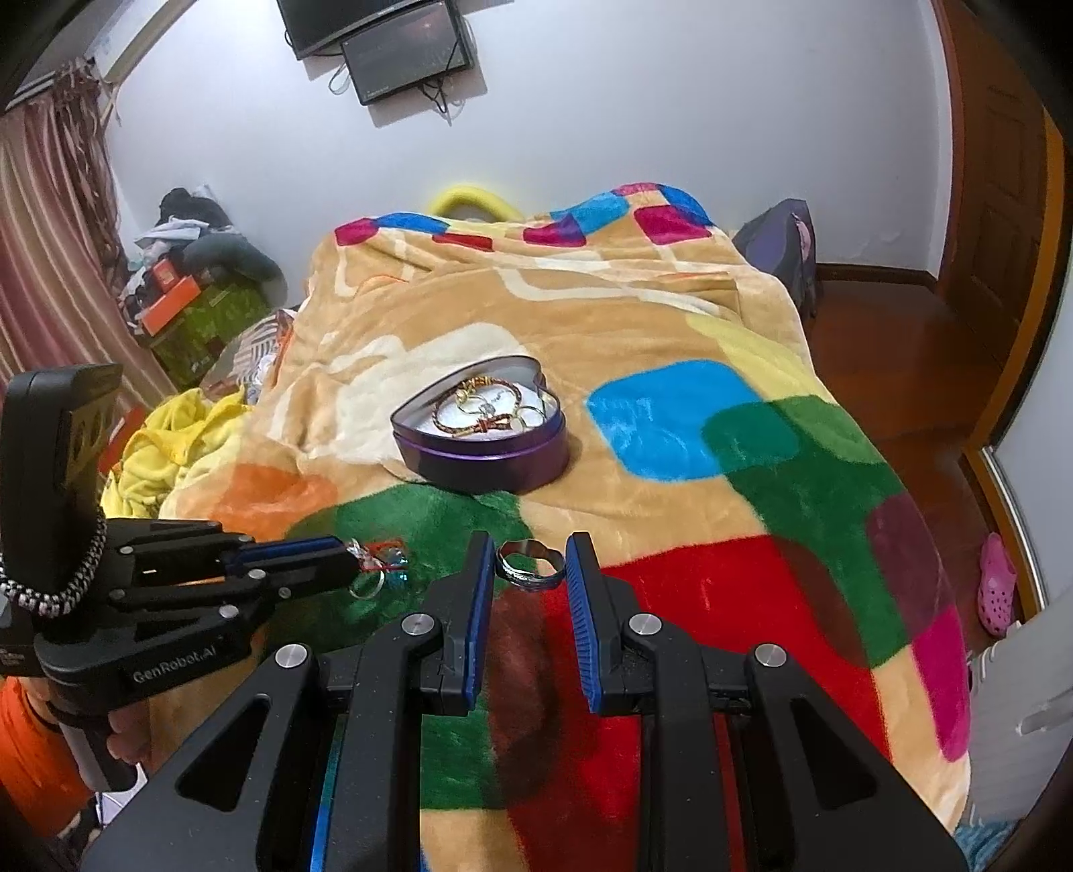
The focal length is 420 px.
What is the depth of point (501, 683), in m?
0.144
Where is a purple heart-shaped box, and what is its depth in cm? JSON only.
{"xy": [520, 461], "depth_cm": 20.5}
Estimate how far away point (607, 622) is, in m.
0.079
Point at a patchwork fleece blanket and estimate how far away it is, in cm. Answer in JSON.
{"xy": [721, 482], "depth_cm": 18.7}
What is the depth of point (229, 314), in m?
1.367
